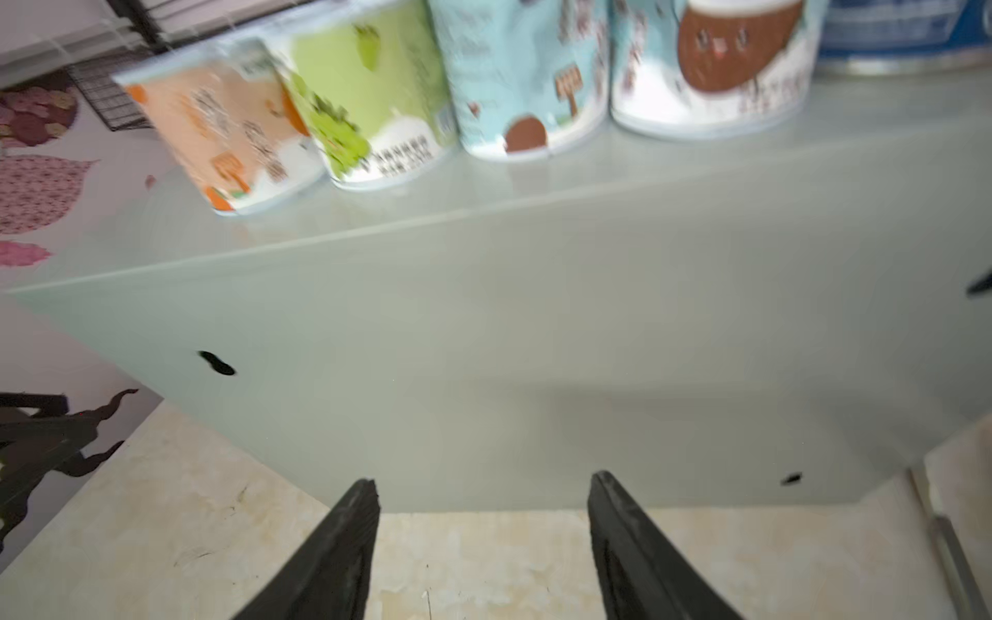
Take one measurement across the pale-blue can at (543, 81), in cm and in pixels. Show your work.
Real span ≈ 6.9 cm
Opposite edges: (448, 81), (608, 81)
Apparent span = 608 - 448 = 160 px
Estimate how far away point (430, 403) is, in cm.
22.9
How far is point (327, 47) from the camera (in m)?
0.124
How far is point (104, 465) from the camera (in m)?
0.542
